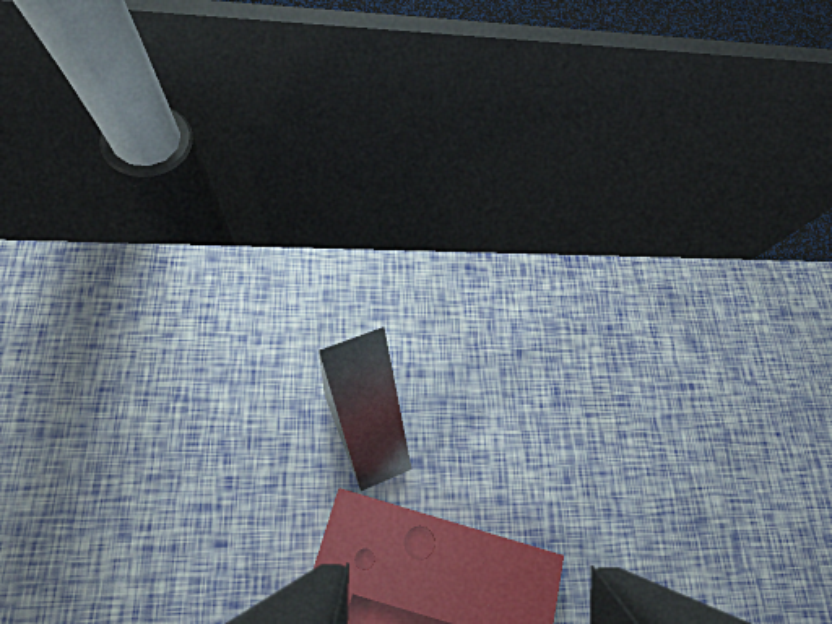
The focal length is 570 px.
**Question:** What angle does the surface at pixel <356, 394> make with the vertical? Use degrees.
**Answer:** about 33 deg

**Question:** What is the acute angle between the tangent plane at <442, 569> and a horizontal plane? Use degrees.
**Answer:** about 0 deg

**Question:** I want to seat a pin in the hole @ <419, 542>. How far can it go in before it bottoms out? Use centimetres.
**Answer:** about 0.3 centimetres

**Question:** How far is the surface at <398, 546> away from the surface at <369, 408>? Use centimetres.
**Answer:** about 11.2 centimetres

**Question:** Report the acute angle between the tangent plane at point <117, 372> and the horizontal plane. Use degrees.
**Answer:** about 0 deg

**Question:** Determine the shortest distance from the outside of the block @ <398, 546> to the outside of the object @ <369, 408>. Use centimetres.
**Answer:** about 0.5 centimetres

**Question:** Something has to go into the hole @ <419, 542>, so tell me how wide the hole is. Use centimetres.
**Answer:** about 2.5 centimetres

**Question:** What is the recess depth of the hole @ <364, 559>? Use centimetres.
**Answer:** about 0.4 centimetres

